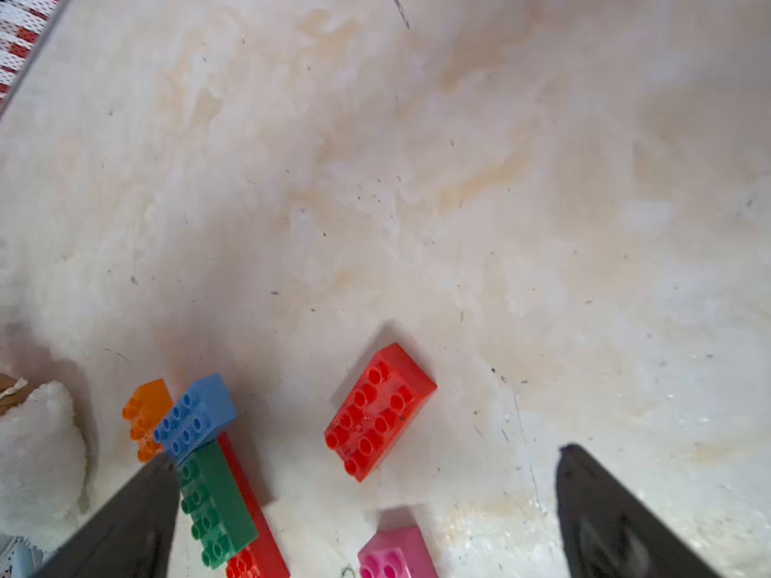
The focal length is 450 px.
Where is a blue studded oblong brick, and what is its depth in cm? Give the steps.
Position in the image: (196, 415)
Endpoints: (179, 400), (216, 437)
Apparent size = sqrt((216 - 179)**2 + (437 - 400)**2) = 52 px
Physical size ~ 3.5 cm
Depth = focal length * physical size / apparent size = 450 * 3.5 / 52 = 30.3 cm
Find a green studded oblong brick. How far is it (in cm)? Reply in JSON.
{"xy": [214, 504], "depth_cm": 28.5}
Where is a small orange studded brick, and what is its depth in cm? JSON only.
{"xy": [147, 418], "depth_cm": 33.0}
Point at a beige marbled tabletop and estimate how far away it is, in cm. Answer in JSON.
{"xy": [615, 183], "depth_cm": 18.3}
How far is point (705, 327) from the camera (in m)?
0.168
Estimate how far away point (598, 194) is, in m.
0.187
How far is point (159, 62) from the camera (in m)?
0.370
